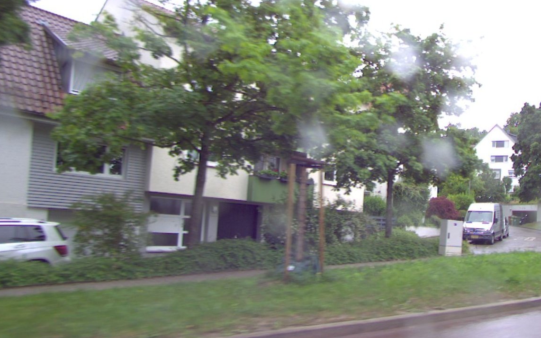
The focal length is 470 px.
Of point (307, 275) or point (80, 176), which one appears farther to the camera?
point (80, 176)

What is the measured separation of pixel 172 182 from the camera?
18.8 meters

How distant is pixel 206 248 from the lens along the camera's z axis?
1176 centimetres

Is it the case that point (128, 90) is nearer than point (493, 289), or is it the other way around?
point (493, 289)

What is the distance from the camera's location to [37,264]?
33.3 ft

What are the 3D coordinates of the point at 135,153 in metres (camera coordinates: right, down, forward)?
(-4.97, -0.54, 18.45)

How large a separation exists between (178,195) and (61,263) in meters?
9.76

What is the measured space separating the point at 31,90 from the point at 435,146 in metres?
12.9

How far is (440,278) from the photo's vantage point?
710 centimetres

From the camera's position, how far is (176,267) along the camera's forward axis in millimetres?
11119

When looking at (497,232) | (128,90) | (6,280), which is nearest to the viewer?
(6,280)

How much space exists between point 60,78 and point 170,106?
8.13 meters

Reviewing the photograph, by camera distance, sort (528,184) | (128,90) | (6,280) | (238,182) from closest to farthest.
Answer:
(6,280) < (128,90) < (238,182) < (528,184)

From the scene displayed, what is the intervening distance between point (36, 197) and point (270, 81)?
38.2 ft

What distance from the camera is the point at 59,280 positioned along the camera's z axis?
9829 millimetres

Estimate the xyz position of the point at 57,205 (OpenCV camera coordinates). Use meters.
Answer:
(-7.22, 1.23, 17.07)

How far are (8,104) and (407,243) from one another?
12.8m

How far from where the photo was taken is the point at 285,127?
8212mm

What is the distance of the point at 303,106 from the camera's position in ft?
25.2

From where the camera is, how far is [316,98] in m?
7.33

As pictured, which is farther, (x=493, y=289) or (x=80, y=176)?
(x=80, y=176)

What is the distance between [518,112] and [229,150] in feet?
176

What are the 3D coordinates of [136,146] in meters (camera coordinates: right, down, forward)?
(-4.97, -0.77, 18.47)
